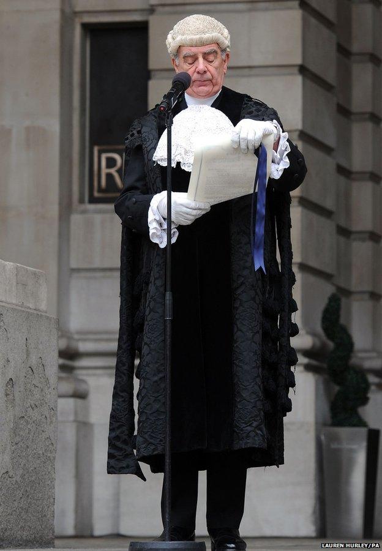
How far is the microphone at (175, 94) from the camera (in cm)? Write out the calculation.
Edge pixels: (185, 72), (164, 111)
Actual size across the view ≈ 17.1 cm
Size in pixels = sqrt((185 - 164)^2 + (111 - 72)^2) = 44 px
Focal length ≈ 2800 px
Depth = focal length * actual size / size in pixels = 2800 * 17.1 / 44 = 1088.2 cm
